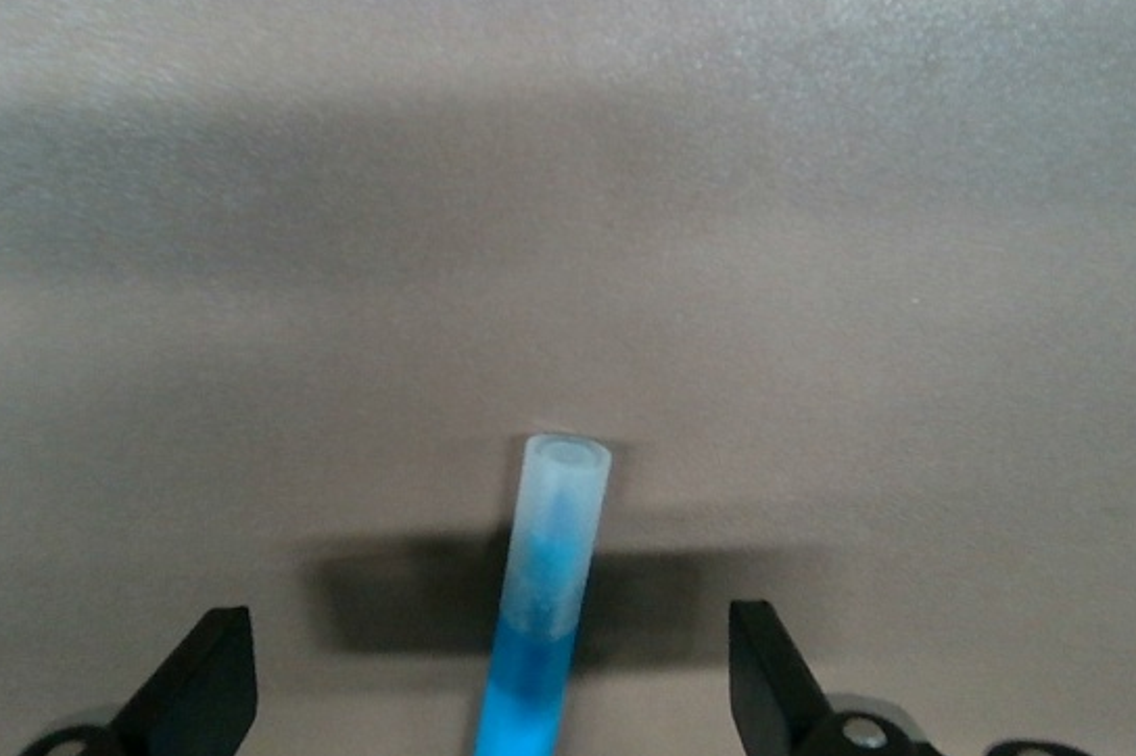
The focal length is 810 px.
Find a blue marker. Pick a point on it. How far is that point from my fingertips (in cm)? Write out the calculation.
Where the fingertips would meet: pixel (492, 617), depth ≈ 16.4 cm
Blue marker: pixel (566, 470), depth ≈ 14.3 cm
Forward = object depth − fingertip depth = 14.3 − 16.4 = -2.1 cm
Right of the fingertips ≈ 1.5 cm
Down from the fingertips ≈ -3.4 cm
Total distance = √(forward² + right² + down²) = √((-2.1)² + 1.5² + (-3.4)²) = 4.3 cm
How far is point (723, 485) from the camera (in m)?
0.148
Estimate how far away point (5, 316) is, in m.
0.141
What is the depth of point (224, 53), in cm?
12.8
